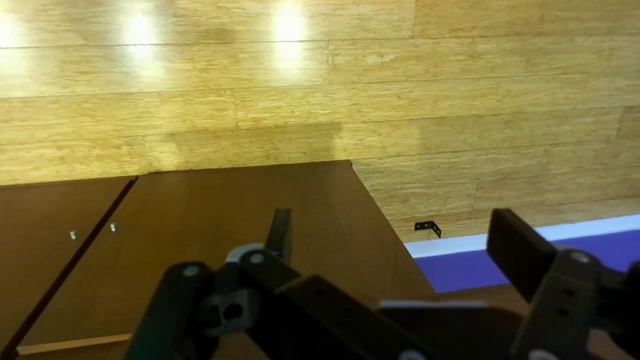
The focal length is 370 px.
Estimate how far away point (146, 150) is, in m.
1.242
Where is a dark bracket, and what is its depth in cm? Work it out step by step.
Location: (425, 225)
Edge pixels: (415, 223), (441, 231)
Apparent size = √((441 - 415)² + (231 - 223)²) = 27 px
Real size ≈ 12.2 cm
Depth = focal length × real size / apparent size = 370 × 12.2 / 27 = 167.2 cm
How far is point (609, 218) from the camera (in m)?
1.803
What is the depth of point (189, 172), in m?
1.274
